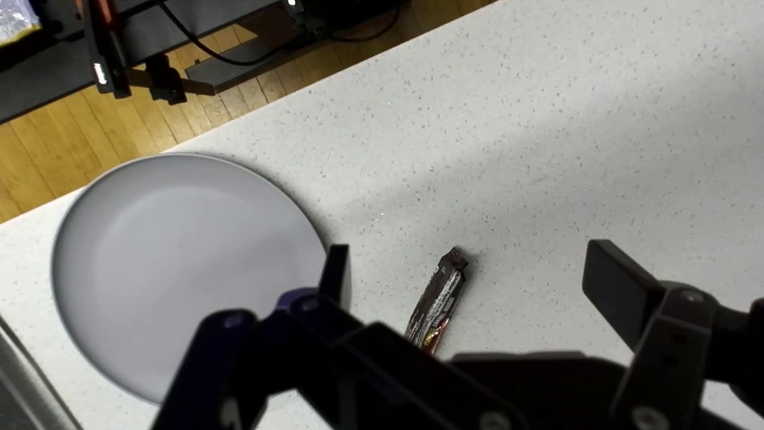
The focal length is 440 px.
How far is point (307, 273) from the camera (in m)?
0.42
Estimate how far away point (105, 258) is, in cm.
41.8
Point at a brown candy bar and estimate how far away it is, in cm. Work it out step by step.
Position in the image: (439, 299)
Edge pixels: (424, 291), (455, 306)
Span in pixels = sqrt((455 - 424)**2 + (306 - 291)**2) = 34 px
Actual span ~ 3.2 cm
Depth = focal length * actual span / span in pixels = 440 * 3.2 / 34 = 41.4 cm
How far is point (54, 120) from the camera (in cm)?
126.3
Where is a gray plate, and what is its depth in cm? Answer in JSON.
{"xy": [187, 240], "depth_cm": 41.5}
